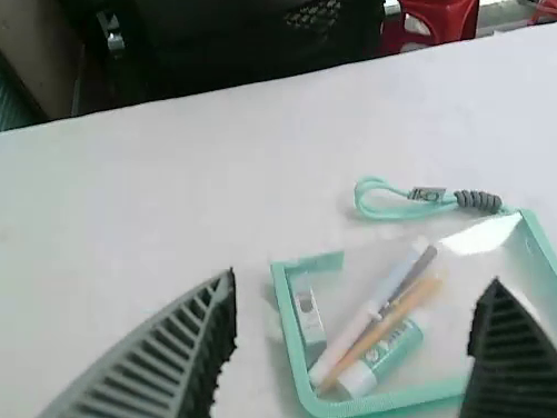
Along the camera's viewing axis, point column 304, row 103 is 0.558 metres out.
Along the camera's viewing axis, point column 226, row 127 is 0.545 metres out.
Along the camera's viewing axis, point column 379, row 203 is 0.455 metres out.
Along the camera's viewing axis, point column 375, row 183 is 0.467 metres out.
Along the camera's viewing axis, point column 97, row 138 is 0.552 metres out.
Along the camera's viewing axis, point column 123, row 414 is 0.086 metres out.
